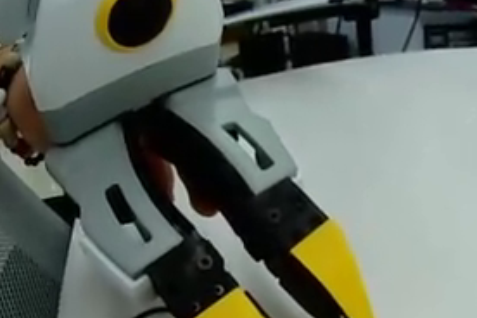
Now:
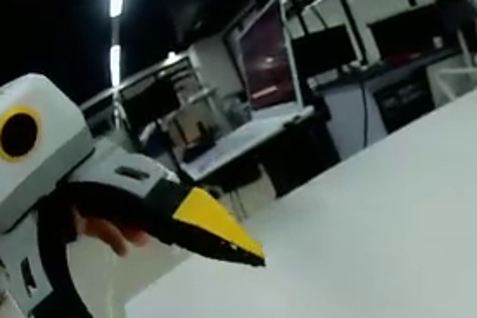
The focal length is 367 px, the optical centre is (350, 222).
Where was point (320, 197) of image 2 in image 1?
[342, 79]
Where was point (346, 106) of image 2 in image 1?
[393, 25]
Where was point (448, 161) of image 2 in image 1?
out of view
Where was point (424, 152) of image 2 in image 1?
[463, 73]
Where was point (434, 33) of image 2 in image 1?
out of view
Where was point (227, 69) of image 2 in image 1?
out of view
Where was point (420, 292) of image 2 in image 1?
[425, 177]
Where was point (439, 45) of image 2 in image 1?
out of view
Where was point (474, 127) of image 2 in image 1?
out of view
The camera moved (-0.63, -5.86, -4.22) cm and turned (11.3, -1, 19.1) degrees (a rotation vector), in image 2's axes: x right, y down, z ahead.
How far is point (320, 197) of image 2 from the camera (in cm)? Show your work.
In image 1: (342, 79)
Lens distortion: too large to triangulate
Depth ≈ 57.6 cm
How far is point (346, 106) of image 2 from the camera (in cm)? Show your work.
In image 1: (393, 25)
Lens distortion: too large to triangulate
Depth ≈ 204.1 cm
